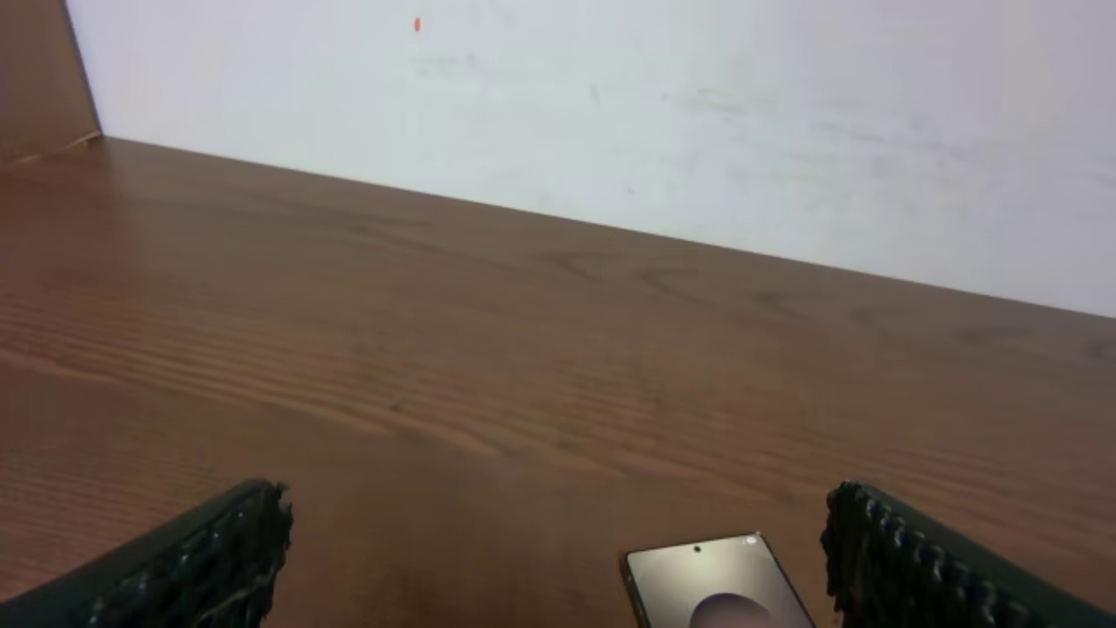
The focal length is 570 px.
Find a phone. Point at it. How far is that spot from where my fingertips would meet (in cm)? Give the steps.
Where the fingertips would meet: pixel (556, 515), depth ≈ 9.5 cm
Phone: pixel (707, 583), depth ≈ 26.1 cm
Forward = object depth - fingertip depth = 26.1 - 9.5 = 16.6 cm
Right of the fingertips ≈ 6.8 cm
Down from the fingertips ≈ 9.1 cm
Straight-line distance = sqrt(forward^2 + right^2 + down^2) = sqrt(16.6^2 + 6.8^2 + 9.1^2) = 20.1 cm
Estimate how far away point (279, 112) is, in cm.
59.5
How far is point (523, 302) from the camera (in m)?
0.464
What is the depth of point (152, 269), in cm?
42.6
